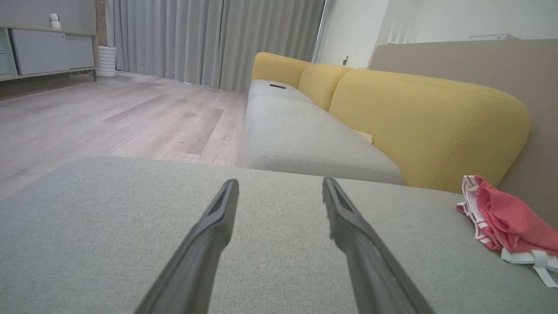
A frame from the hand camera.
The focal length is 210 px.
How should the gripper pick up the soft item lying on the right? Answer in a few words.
Pinch a raised fold and lift gently.
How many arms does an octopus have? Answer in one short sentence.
An octopus has eight arms.
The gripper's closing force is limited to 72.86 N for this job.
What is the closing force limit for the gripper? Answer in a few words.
72.86 N
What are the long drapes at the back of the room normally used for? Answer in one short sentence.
They are used to cover a window and block light or give privacy.
the yellow backrest at <427, 127> vs the point at <58, 132>, which is further away
The point at <58, 132>.
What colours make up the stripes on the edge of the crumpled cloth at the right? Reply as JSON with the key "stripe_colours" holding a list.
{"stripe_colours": ["red", "white"]}
I'd like the distance from the camera to the point at <146, 63>.
3.295 meters.
